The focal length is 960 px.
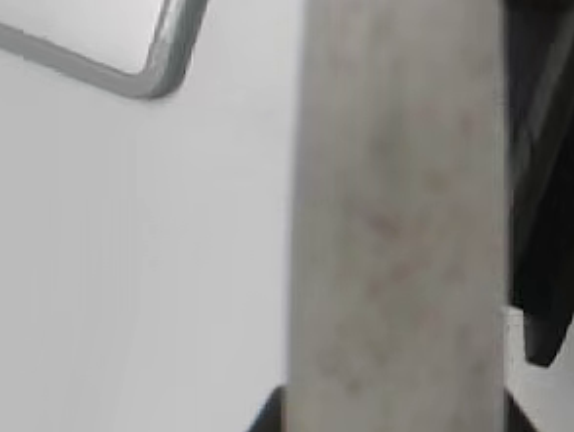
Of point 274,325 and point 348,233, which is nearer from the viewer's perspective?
point 348,233

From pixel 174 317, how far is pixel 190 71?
3.39 inches

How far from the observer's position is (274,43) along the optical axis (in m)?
0.32

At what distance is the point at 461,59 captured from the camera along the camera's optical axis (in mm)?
79

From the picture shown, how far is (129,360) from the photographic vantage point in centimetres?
35.2

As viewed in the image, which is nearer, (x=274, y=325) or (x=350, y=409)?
(x=350, y=409)

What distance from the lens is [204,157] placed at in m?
0.33

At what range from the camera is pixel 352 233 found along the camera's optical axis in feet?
0.26

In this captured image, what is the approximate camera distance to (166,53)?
0.32 metres

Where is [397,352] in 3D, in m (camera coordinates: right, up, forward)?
(0.009, -0.011, 0.080)

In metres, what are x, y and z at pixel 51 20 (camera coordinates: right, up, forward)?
(-0.076, 0.063, 0.330)

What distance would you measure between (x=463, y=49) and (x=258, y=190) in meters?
0.25

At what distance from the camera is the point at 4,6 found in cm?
33.2

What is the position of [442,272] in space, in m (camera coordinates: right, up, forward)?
(0.013, -0.005, 0.079)

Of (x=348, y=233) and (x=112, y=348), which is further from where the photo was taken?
(x=112, y=348)

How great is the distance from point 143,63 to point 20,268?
0.290ft

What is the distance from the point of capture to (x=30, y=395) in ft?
1.19

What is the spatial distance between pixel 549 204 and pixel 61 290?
0.685 ft

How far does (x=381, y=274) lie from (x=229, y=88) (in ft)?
0.82

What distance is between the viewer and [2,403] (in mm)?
366

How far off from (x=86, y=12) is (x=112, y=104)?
0.03 metres
